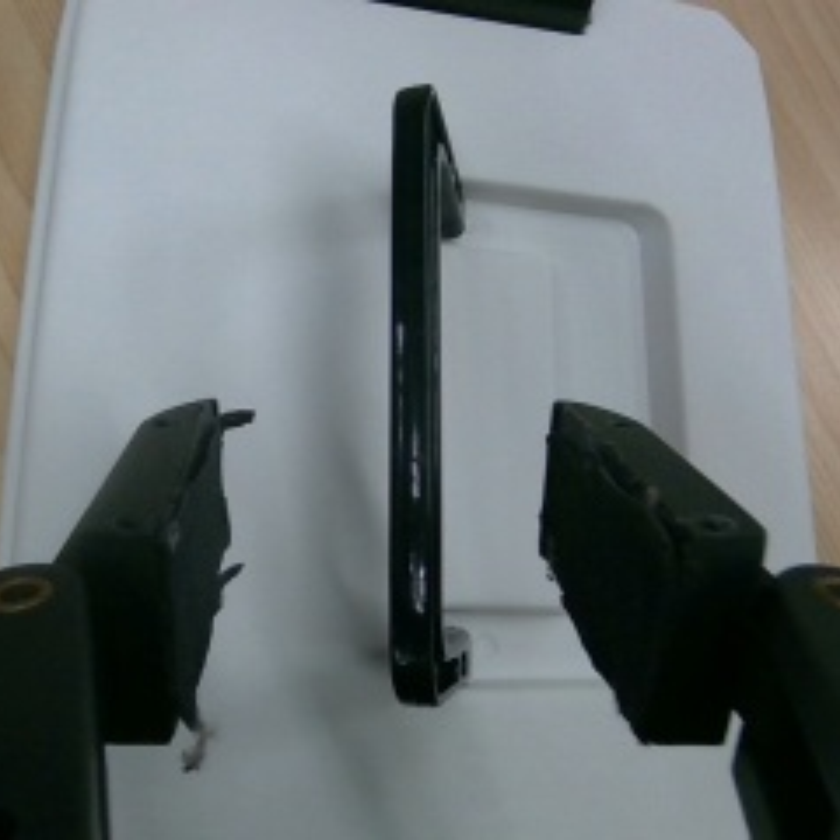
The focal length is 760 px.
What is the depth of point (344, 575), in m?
0.151
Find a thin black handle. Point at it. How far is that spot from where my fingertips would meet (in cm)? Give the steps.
Where the fingertips would meet: pixel (383, 477), depth ≈ 11.2 cm
Thin black handle: pixel (432, 645), depth ≈ 10.9 cm
Ahead = object depth − fingertip depth = 10.9 − 11.2 = -0.3 cm
Right of the fingertips ≈ 0.7 cm
Down from the fingertips ≈ 2.4 cm
Distance = √(ahead² + right² + down²) = √((-0.3)² + 0.7² + 2.4²) = 2.5 cm
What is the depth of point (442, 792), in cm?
14.8
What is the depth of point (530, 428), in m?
0.170
